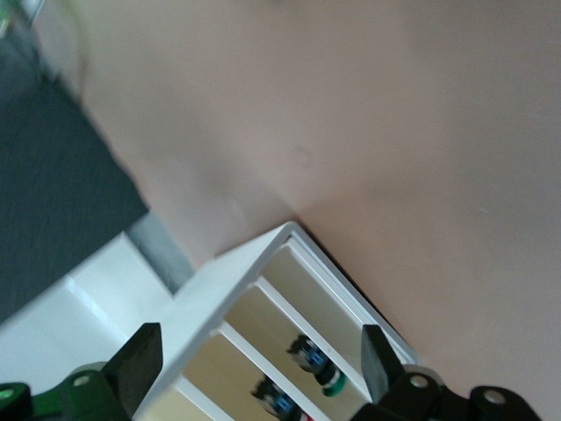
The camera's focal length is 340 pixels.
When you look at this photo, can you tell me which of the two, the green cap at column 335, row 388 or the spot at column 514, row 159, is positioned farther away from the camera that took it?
That's the green cap at column 335, row 388.
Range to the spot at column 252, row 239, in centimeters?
It's about 55.7 cm away.
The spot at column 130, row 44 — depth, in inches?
Depth: 16.5 in.
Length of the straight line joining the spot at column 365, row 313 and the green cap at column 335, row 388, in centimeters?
I get 10.2 cm.
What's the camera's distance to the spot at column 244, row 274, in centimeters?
About 38.4 cm from the camera.
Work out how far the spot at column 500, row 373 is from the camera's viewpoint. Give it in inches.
The spot at column 500, row 373 sits about 15.3 in away.
